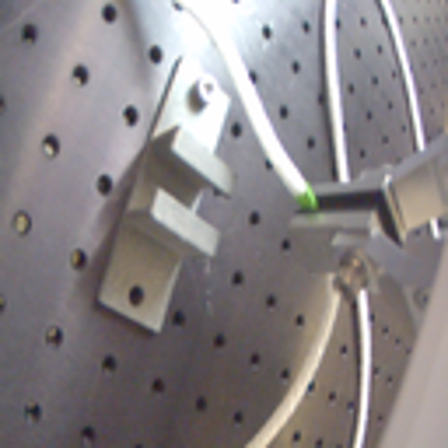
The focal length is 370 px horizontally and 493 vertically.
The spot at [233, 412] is 0.0 inches above the table.
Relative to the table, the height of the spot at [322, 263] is 2.2 inches.
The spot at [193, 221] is 1.1 inches above the table.
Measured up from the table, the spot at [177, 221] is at 1.1 inches.
